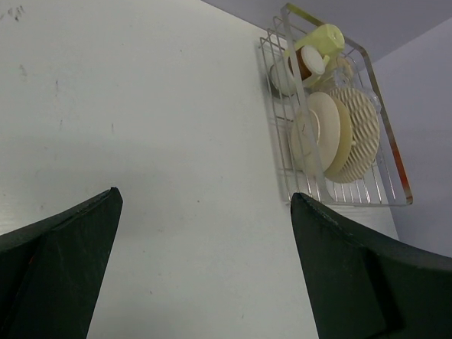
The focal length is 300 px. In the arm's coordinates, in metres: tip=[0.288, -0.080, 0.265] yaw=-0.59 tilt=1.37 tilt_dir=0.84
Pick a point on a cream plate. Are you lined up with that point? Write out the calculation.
Cream plate: pixel (359, 106)
Where the gripper would land if lowered vertically: (84, 254)
Gap right in the picture ≈ 0.353 m
Gap up in the picture ≈ 0.254 m
Picture right, in the arm's axes = (cos(yaw), sin(yaw)) = (cos(-0.59), sin(-0.59)) = (0.831, -0.556)
Picture up, in the arm's axes = (-sin(yaw), cos(yaw)) = (0.556, 0.831)
Move = gap right × picture right + gap up × picture up = 0.353 × (0.831, -0.556) + 0.254 × (0.556, 0.831) = (0.435, 0.015) m
Goal = tip + move = (0.288, -0.080) + (0.435, 0.015) = (0.723, -0.065) m
Length of the move = √(0.435² + 0.015²) = 0.435 m
Lined up (within 0.02 m)? 0.435 ≥ 0.02, so no
